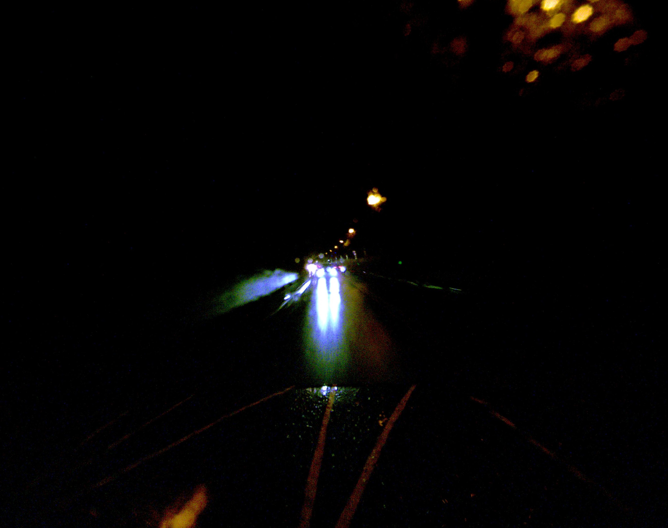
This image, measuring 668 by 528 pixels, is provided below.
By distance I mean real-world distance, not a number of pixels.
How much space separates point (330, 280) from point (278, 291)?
14.9m

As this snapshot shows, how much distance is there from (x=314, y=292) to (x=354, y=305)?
17.3 feet

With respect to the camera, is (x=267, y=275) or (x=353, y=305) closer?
(x=353, y=305)

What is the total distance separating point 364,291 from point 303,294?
142 inches

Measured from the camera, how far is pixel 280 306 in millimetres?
8902

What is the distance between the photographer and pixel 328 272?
2820 centimetres

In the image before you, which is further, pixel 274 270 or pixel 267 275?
pixel 274 270

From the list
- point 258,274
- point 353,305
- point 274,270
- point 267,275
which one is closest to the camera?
point 353,305

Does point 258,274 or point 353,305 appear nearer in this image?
point 353,305

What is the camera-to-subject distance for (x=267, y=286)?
1158 cm

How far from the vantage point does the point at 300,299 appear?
11.3 m

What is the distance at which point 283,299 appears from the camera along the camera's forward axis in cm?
1041

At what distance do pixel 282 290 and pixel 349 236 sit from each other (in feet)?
52.7

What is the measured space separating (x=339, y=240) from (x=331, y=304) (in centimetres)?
2387

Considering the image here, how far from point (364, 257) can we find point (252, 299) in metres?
35.1

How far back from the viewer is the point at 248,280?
934 cm

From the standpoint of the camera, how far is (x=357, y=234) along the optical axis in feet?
88.9

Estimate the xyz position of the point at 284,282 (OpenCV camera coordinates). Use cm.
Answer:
(-338, 104, 1553)

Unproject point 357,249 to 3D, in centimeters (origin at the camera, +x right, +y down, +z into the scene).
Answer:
(444, -338, 4760)

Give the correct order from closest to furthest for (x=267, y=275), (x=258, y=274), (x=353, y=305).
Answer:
1. (x=353, y=305)
2. (x=258, y=274)
3. (x=267, y=275)

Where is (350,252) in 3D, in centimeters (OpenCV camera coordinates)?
(362, -346, 5599)

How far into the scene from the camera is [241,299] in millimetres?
8380

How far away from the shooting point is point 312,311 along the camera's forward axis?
8.45 m
